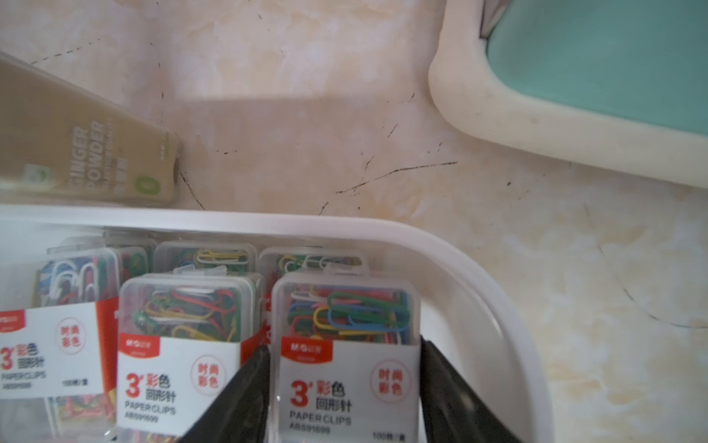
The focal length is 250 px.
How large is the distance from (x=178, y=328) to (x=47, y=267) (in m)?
0.071

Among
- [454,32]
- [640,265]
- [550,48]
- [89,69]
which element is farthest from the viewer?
[89,69]

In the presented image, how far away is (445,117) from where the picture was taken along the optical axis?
12.6cm

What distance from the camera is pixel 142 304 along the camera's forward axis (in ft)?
0.315

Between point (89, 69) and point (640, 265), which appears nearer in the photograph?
point (640, 265)

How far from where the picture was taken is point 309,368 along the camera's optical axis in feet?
0.263

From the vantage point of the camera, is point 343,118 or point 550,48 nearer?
point 550,48

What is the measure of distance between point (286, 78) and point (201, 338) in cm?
13.5

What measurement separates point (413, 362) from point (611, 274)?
0.120 meters

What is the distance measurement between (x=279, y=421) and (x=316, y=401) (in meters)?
0.013

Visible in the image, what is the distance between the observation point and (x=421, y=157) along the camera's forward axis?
0.453 ft

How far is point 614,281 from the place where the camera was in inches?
5.05

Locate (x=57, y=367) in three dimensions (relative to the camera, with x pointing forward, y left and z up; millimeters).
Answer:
(98, 120, -55)

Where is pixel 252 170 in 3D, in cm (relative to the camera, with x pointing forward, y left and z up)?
(14.8, 6.1, 2.9)

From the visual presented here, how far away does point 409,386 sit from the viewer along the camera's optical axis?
3.05 inches

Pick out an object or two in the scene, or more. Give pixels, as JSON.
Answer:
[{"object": "storage box", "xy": [479, 269]}]

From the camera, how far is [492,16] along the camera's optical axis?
0.089m

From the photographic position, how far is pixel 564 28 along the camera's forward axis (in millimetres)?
72
